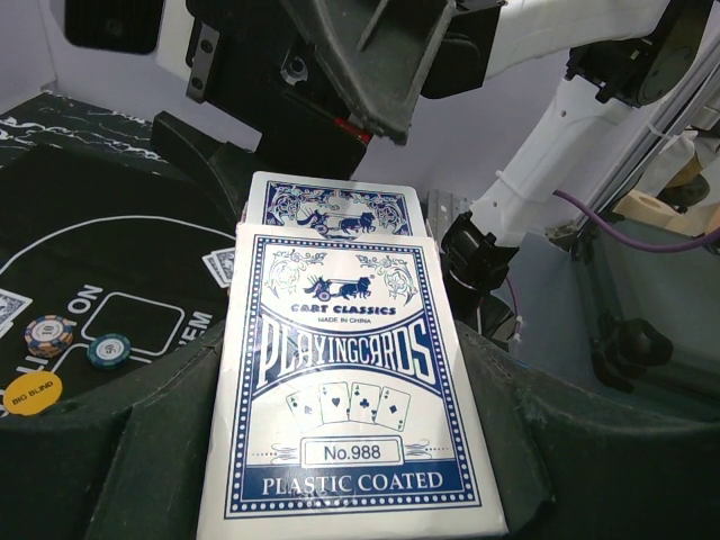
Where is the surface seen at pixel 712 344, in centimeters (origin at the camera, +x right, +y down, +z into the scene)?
(46.9, 9.2, 56.5)

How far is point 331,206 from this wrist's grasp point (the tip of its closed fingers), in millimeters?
43

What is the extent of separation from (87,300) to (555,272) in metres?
0.725

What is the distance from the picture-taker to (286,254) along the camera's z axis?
134 mm

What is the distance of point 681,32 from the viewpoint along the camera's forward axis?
1.221ft

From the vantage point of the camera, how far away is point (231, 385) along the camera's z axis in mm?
103

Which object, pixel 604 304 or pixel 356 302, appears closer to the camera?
pixel 356 302

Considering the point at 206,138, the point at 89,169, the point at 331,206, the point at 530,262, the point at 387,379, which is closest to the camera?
the point at 387,379

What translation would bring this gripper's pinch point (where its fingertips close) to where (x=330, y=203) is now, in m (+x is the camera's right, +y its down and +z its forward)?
(-0.006, -0.043, 0.008)

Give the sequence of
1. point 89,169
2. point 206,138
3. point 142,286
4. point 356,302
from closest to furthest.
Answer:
point 356,302 → point 206,138 → point 142,286 → point 89,169

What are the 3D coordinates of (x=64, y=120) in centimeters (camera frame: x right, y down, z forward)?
(-49.3, -26.2, 74.8)

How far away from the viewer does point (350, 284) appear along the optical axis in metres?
0.130

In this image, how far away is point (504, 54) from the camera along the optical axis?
12.50 inches

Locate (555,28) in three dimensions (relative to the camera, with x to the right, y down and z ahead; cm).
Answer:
(15.4, -18.6, 33.0)

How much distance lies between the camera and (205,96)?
221mm

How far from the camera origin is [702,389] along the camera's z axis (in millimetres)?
571

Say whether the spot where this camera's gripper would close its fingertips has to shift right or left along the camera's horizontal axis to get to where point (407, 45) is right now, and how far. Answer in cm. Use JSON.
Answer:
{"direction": "right", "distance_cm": 2.2}

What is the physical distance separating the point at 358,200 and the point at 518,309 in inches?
23.21

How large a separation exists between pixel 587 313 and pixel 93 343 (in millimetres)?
689

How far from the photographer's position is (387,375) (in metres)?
0.093

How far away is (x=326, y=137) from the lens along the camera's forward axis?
217mm

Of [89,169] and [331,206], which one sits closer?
[331,206]

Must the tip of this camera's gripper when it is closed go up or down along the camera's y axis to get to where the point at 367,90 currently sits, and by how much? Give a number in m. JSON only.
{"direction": "up", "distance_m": 0.072}

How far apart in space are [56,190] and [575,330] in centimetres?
80.4

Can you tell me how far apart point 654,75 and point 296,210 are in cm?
41.6

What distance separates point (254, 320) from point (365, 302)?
0.031m

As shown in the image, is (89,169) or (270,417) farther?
(89,169)
